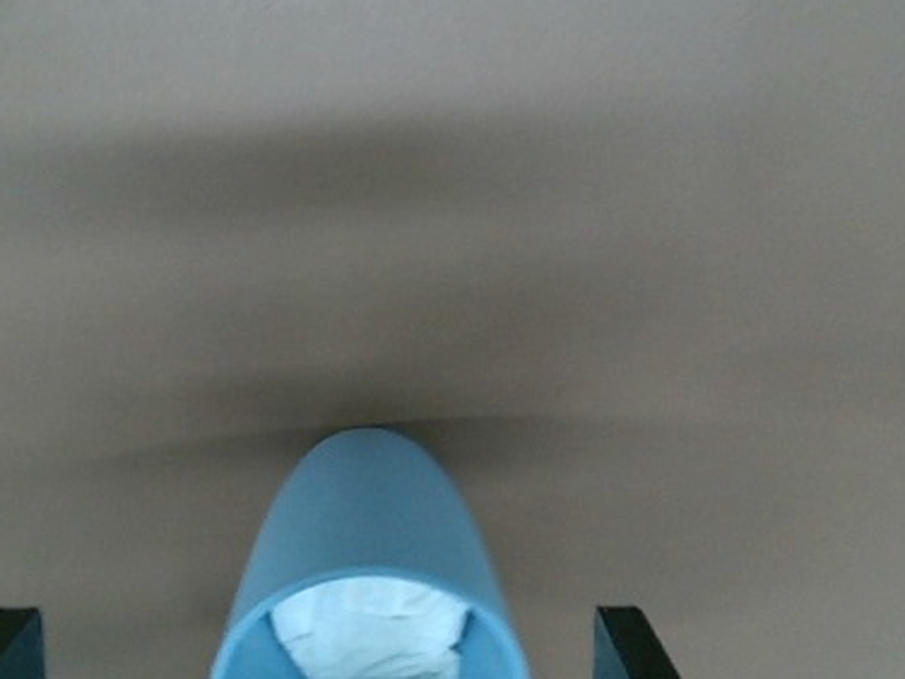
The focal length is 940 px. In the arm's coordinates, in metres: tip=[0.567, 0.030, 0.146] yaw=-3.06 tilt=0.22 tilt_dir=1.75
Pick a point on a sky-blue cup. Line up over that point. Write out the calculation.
Sky-blue cup: at (364, 506)
Going straight down, the gripper lands at: (338, 324)
Offset right in the picture: about 0.007 m
Offset up in the picture: about -0.029 m
Picture right, in the arm's axes = (cos(yaw), sin(yaw)) = (cos(-3.06), sin(-3.06)) = (-0.997, -0.082)
Picture up, in the arm's axes = (-sin(yaw), cos(yaw)) = (0.082, -0.997)
Move = offset right * picture right + offset up * picture up = 0.007 * (-0.997, -0.082) + (-0.029) * (0.082, -0.997) = (-0.009, 0.028) m
Target = tip + move = (0.567, 0.030) + (-0.009, 0.028) = (0.558, 0.058) m
Length of the move = sqrt((-0.009)^2 + 0.028^2) = 0.029 m
Lined up already (within 0.02 m)? 0.029 >= 0.02, so no
